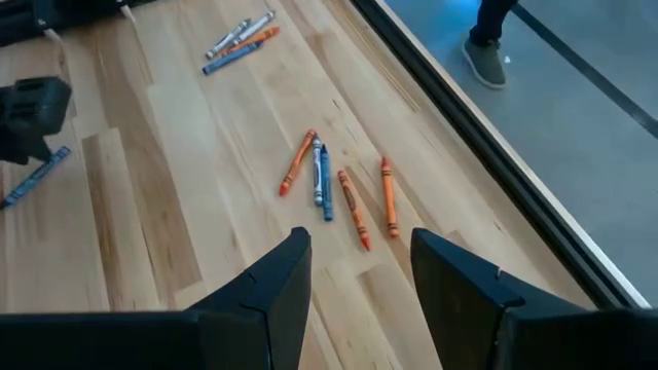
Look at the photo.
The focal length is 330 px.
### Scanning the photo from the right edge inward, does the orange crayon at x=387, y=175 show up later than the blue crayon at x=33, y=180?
no

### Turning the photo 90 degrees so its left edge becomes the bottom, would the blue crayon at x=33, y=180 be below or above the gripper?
below

